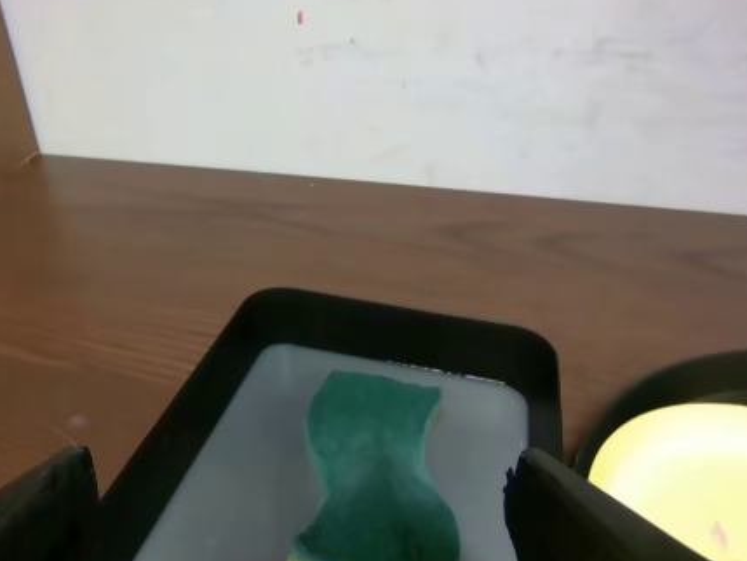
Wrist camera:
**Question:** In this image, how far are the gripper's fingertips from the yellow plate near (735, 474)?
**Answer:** 29.6 cm

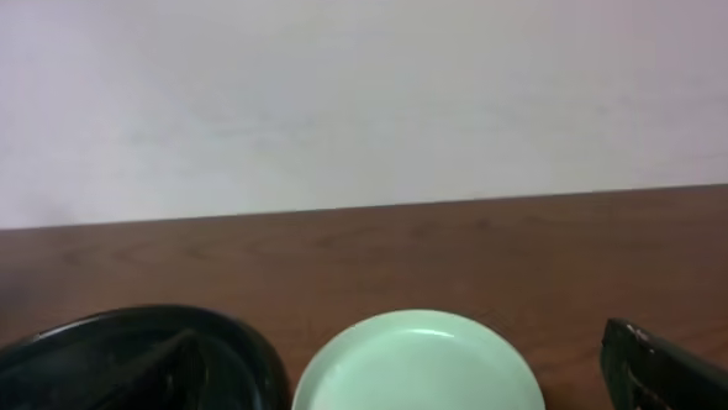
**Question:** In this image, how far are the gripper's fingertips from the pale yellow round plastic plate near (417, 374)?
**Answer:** 26.7 cm

